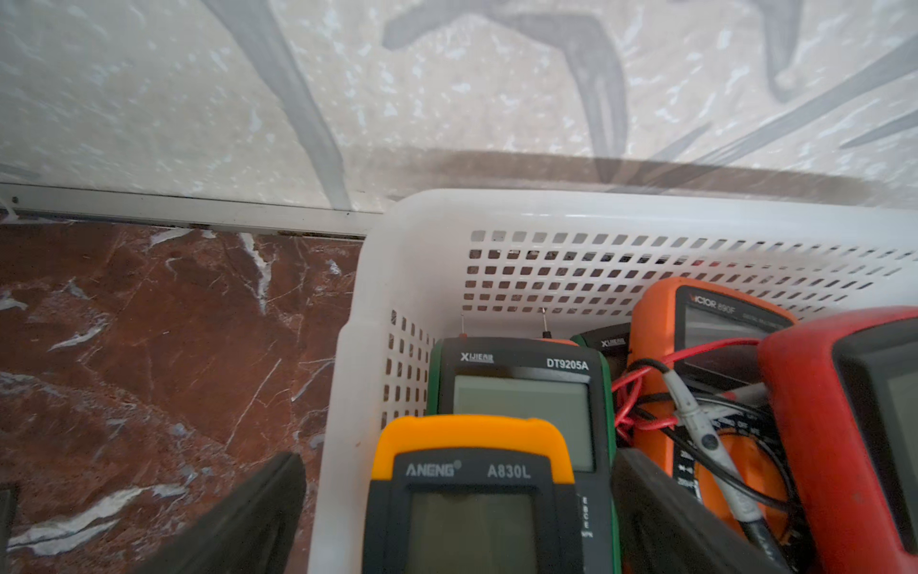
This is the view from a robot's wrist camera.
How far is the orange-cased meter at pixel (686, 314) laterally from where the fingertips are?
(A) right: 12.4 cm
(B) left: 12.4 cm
(A) right: 12.4 cm
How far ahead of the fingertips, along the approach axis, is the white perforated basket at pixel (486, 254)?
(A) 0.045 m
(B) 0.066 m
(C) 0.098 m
(C) 0.098 m
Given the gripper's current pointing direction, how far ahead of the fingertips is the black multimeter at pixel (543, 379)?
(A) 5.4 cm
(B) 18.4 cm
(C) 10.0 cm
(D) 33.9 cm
(A) 5.4 cm
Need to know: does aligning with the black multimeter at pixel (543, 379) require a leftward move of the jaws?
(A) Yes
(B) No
(B) No
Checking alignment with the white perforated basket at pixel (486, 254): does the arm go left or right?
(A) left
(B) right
(B) right
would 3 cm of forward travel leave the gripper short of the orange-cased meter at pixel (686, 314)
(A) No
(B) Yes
(B) Yes
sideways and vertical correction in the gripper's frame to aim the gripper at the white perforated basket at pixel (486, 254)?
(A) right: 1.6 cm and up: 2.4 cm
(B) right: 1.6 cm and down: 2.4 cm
(A) right: 1.6 cm and up: 2.4 cm
